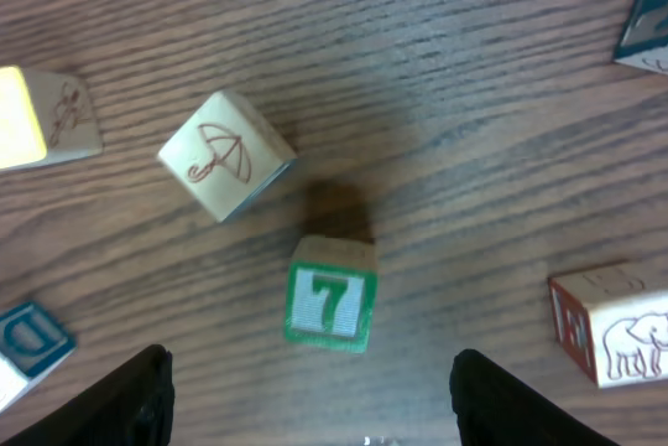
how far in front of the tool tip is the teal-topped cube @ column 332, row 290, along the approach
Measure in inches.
approx. 1.5 in
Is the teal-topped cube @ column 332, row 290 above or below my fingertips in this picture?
above
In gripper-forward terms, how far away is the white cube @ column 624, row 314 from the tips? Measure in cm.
approx. 3.1 cm
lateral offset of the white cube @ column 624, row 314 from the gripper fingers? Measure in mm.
95 mm to the right
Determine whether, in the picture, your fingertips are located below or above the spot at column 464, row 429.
above
